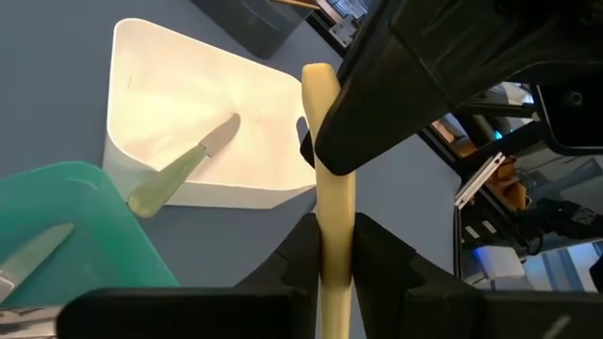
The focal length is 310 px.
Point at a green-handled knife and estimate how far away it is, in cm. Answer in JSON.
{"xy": [17, 267], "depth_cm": 18.7}
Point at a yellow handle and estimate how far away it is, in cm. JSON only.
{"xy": [335, 187], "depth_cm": 8.8}
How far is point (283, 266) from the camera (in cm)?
6.7
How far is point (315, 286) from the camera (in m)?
0.071
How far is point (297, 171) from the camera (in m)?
0.340
